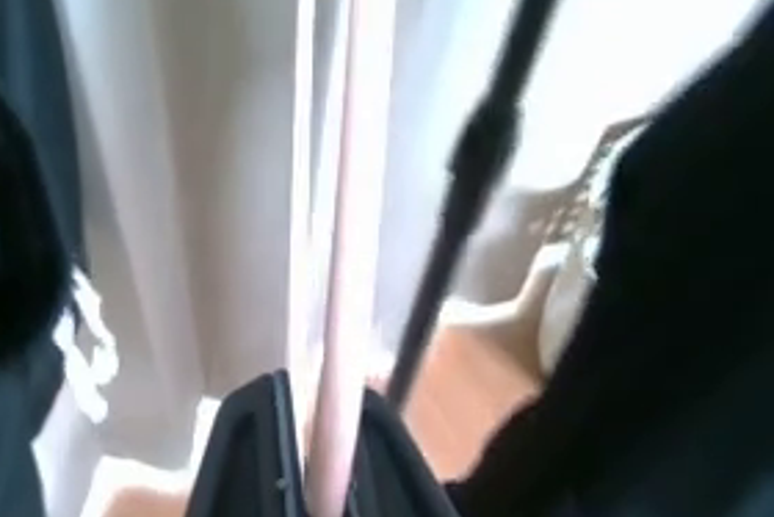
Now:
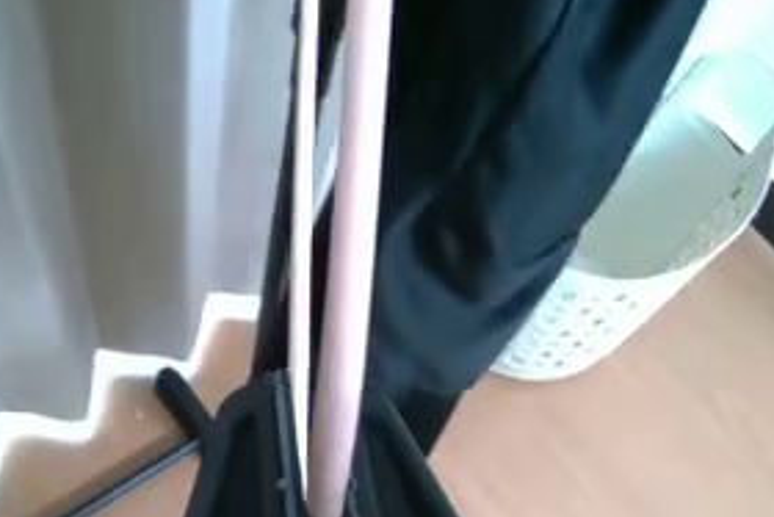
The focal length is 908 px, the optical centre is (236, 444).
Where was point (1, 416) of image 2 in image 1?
[104, 461]
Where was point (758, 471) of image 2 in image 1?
out of view
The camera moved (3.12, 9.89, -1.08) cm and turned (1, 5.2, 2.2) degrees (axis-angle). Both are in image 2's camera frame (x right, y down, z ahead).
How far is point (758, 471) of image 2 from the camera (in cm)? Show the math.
Same point in image 1: out of view, so can't triangulate
Depth ≈ 138.5 cm
